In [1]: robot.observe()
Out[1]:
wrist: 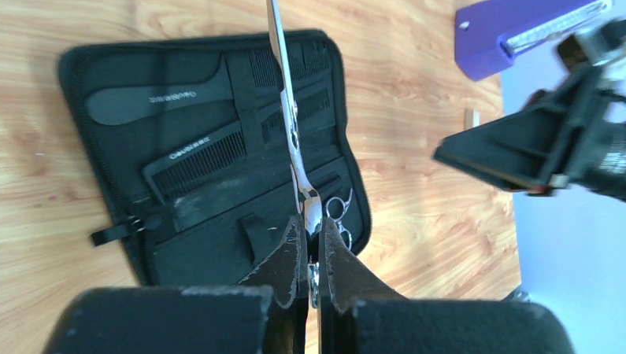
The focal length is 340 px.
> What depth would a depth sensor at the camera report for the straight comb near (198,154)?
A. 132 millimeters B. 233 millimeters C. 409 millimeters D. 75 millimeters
B
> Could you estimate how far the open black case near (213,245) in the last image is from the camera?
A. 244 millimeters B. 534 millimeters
A
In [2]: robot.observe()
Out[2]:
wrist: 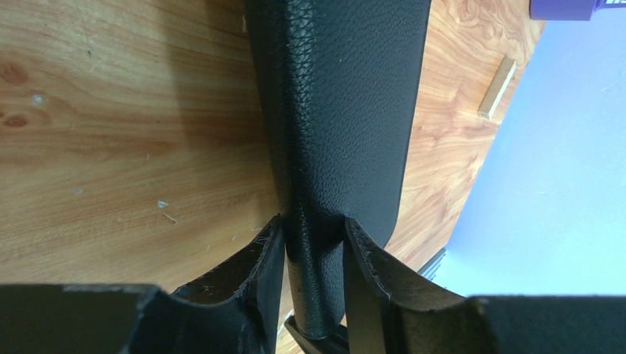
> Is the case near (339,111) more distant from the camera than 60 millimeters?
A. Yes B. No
A
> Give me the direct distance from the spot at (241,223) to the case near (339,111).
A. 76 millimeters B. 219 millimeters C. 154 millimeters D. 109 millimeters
A
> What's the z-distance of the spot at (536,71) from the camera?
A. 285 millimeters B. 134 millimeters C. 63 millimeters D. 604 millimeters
D
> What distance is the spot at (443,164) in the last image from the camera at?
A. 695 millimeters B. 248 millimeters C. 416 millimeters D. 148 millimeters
C
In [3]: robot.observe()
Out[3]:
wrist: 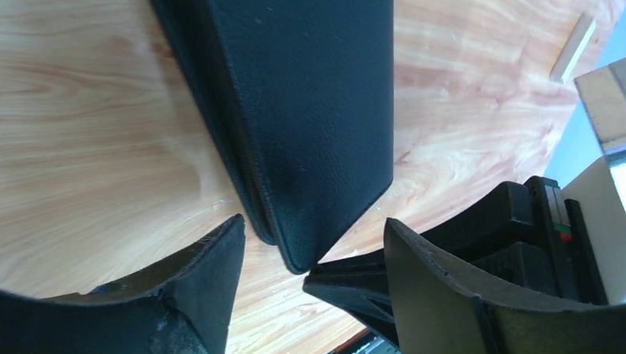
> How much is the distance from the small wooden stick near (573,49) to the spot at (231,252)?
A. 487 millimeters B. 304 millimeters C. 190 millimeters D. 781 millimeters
A
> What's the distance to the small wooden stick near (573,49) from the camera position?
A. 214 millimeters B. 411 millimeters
B
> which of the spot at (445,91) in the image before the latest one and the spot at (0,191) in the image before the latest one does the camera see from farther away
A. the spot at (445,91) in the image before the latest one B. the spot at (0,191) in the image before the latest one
A
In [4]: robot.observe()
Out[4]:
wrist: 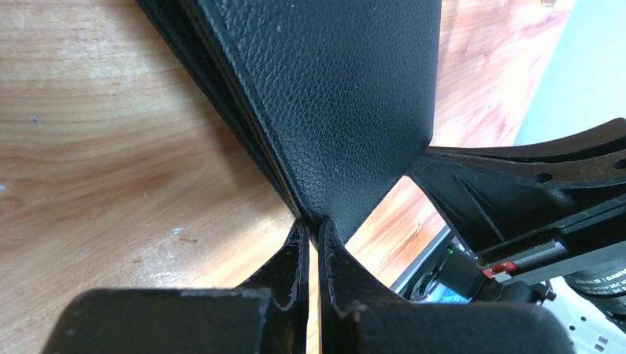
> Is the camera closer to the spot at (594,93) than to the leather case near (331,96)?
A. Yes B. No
B
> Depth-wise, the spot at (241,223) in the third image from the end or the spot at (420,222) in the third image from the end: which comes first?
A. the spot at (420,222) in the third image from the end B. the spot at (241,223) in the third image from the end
B
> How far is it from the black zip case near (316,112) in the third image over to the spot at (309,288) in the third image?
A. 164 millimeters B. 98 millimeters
B
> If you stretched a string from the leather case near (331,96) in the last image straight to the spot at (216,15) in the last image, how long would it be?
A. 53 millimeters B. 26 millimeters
A
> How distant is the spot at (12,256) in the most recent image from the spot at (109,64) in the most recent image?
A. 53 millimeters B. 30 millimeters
A
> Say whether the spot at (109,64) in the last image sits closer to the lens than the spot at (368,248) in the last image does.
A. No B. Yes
B
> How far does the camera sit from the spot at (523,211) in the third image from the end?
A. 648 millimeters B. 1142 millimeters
A
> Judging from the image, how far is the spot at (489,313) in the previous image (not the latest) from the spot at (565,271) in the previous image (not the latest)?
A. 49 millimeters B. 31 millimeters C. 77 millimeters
C
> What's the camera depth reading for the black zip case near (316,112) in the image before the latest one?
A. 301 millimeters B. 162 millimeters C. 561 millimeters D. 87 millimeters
B
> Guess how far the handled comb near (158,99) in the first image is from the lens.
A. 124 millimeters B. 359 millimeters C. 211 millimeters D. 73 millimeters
C
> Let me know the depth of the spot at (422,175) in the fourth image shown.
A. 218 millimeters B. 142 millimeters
A
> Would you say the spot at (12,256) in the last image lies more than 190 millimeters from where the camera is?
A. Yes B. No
B
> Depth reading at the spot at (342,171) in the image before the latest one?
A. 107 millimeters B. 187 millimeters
B
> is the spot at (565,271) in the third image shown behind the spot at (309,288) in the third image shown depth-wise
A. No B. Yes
A
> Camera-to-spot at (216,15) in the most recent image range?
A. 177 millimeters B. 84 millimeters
B
